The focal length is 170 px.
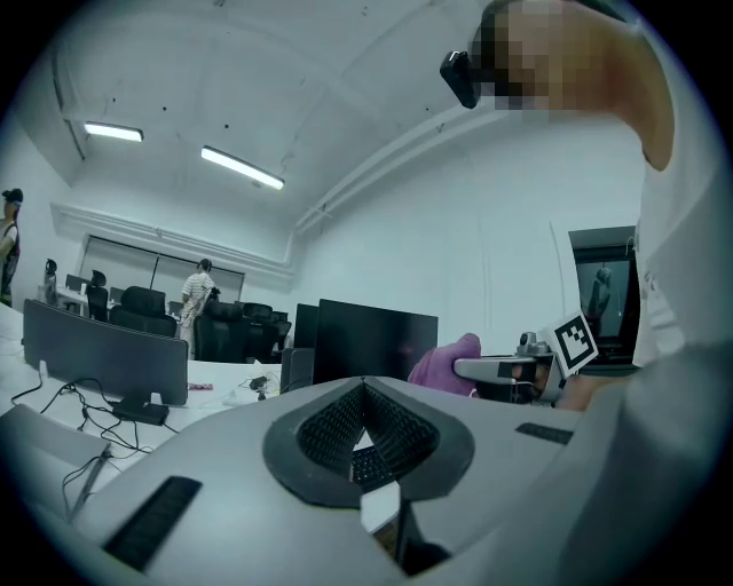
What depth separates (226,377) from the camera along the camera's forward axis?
777 mm

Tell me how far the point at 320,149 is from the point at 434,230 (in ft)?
6.909

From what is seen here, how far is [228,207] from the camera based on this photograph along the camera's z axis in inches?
109.29

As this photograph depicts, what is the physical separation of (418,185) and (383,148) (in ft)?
1.908

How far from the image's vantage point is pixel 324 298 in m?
2.770

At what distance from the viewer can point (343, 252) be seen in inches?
104.18

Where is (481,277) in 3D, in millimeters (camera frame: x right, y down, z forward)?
(888, -113, 1160)

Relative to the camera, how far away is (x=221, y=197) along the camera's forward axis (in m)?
2.644

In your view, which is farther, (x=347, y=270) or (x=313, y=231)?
(x=313, y=231)

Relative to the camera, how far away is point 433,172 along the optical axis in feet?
5.373

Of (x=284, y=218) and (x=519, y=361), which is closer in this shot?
(x=519, y=361)

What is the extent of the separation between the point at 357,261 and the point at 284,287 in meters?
2.317

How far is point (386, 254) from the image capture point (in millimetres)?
1945

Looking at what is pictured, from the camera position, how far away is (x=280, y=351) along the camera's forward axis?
2017 mm

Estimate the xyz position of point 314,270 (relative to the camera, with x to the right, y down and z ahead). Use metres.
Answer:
(-0.962, -0.422, 3.261)

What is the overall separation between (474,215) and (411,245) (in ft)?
2.169

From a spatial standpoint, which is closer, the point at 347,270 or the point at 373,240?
the point at 373,240

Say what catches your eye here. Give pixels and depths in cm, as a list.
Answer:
- monitor (375, 340): 62.7 cm
